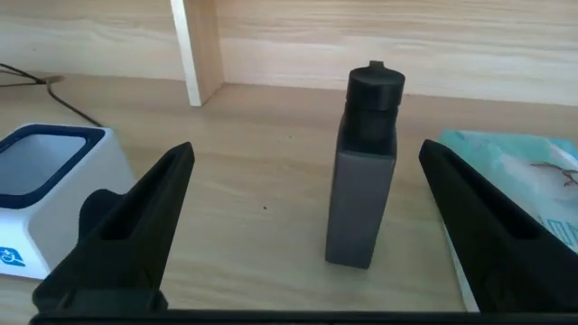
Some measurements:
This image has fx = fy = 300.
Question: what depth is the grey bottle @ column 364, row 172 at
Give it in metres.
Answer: Close to 0.170 metres.

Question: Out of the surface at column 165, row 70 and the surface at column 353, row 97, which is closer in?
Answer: The surface at column 353, row 97 sits closer.

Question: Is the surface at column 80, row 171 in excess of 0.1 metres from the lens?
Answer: Yes

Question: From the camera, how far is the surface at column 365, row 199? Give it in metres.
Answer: 0.182 metres from the camera.

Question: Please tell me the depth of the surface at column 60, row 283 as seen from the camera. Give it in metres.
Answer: The camera is 0.062 metres from the surface at column 60, row 283.

